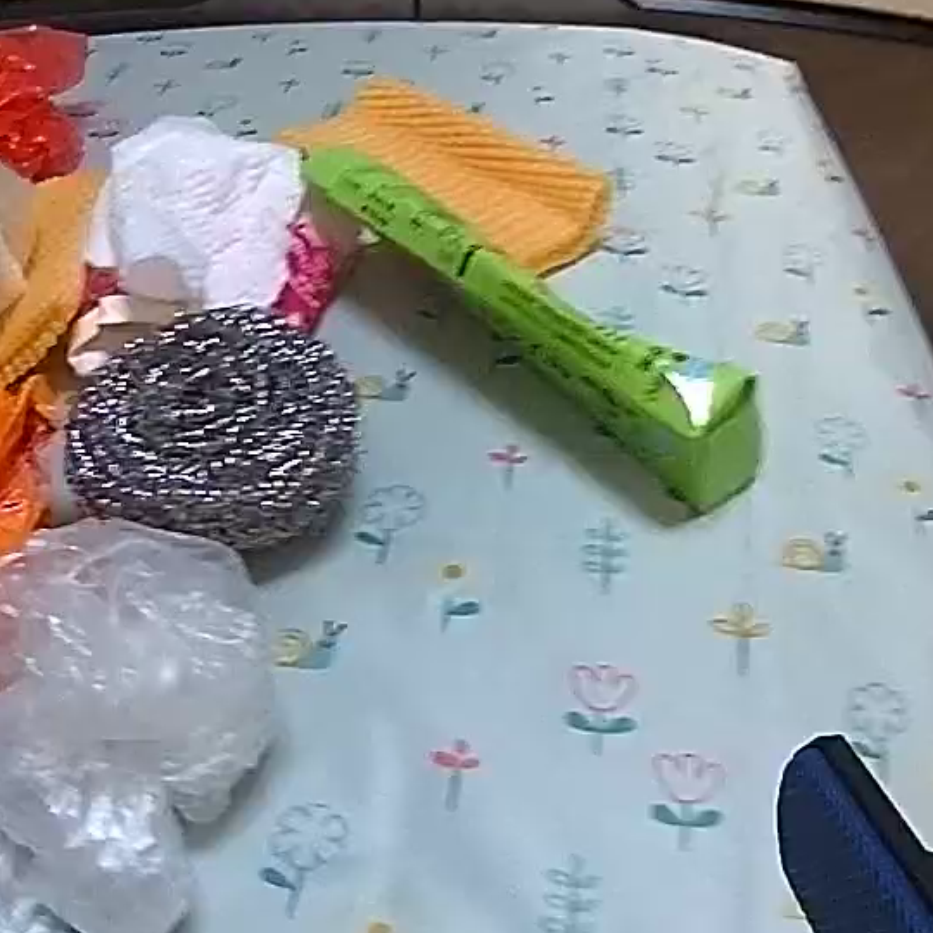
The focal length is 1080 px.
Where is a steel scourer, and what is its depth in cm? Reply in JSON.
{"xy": [220, 420], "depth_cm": 25.6}
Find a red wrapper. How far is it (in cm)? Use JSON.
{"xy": [12, 92], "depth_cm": 41.6}
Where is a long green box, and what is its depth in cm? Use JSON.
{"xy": [539, 334], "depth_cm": 28.0}
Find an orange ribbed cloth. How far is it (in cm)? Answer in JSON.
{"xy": [470, 161], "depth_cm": 39.2}
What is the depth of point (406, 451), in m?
0.30
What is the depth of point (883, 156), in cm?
58.1
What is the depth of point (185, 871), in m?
0.20
